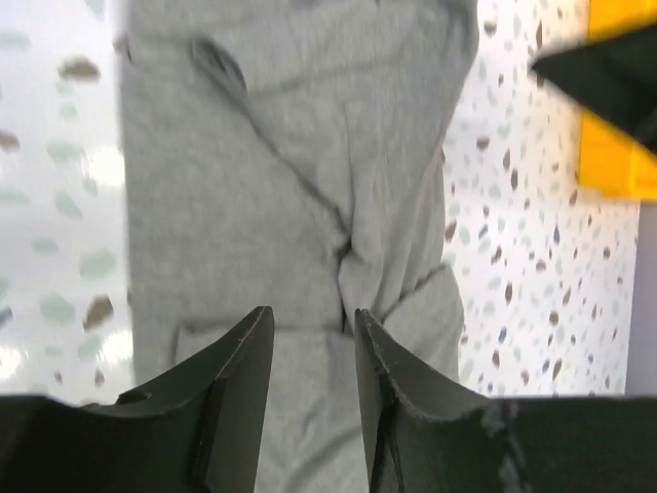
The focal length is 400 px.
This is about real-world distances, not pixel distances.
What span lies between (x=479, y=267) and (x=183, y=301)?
0.283m

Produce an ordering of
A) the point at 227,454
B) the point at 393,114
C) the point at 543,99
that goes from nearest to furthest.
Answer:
1. the point at 227,454
2. the point at 393,114
3. the point at 543,99

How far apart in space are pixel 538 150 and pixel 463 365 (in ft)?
0.798

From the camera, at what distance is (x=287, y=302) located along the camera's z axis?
27.8 cm

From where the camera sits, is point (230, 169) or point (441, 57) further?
point (441, 57)

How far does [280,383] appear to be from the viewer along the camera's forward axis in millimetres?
276

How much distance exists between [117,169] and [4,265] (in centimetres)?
7.5

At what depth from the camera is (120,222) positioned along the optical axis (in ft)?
0.755

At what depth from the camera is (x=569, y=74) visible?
0.215 metres

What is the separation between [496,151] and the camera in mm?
395

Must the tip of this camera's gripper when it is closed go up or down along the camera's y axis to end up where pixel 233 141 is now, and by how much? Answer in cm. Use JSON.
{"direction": "up", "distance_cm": 9.1}

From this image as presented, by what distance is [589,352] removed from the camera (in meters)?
0.527

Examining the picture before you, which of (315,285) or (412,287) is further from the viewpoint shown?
(412,287)

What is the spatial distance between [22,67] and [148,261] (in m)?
0.115

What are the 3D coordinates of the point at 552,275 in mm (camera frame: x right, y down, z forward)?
(255, 30, 466)

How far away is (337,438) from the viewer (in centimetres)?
30.0

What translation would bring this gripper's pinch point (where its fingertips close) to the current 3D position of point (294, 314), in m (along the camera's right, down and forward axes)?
(-0.021, 0.021, 0.133)

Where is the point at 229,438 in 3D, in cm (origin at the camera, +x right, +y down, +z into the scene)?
(-2.2, 3.9, 8.2)

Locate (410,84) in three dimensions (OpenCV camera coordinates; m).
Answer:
(0.059, -0.129, 0.311)

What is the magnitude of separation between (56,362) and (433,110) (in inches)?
12.23

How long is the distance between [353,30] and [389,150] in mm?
87

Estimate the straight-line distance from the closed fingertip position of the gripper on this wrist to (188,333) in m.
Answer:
0.130

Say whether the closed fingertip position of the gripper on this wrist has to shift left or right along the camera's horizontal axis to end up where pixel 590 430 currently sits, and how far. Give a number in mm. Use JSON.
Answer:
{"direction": "right", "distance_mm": 29}

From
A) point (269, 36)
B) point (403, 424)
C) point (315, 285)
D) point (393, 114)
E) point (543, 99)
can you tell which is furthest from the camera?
point (543, 99)

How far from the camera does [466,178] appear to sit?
14.80 inches

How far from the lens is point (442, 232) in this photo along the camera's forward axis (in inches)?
13.97

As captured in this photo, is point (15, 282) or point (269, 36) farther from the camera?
point (269, 36)
